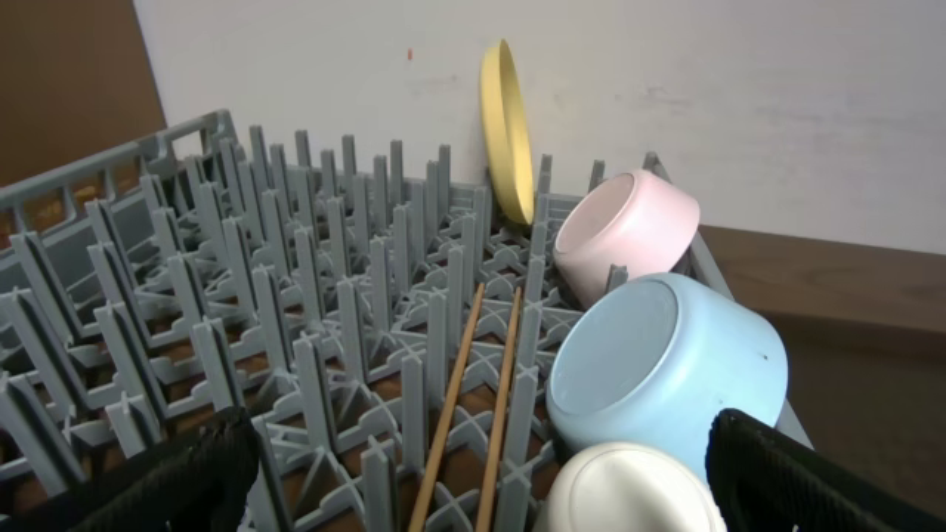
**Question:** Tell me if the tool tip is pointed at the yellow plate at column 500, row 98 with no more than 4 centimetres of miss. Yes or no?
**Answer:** Yes.

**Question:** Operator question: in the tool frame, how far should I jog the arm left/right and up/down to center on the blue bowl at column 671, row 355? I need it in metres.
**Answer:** It's 0.083 metres right and 0.050 metres down in the gripper's frame.

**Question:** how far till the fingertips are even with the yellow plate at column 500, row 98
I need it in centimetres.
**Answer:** Approximately 36.4 centimetres.

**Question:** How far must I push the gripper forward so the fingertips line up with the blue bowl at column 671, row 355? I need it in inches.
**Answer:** Roughly 3.7 inches ahead of the tips.

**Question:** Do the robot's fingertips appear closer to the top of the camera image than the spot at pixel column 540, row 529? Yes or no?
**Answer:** Yes.

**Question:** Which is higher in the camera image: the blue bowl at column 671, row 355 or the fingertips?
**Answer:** In the camera image, the blue bowl at column 671, row 355 appears higher than the fingertips.

